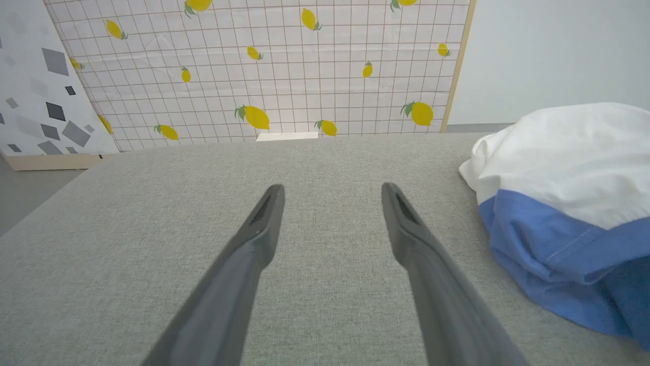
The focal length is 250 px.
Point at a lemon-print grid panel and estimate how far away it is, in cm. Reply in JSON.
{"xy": [284, 71], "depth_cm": 80.2}
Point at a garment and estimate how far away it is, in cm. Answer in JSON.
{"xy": [564, 167], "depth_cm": 17.9}
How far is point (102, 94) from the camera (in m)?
0.829
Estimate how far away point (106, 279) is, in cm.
19.5
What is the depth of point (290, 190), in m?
0.277
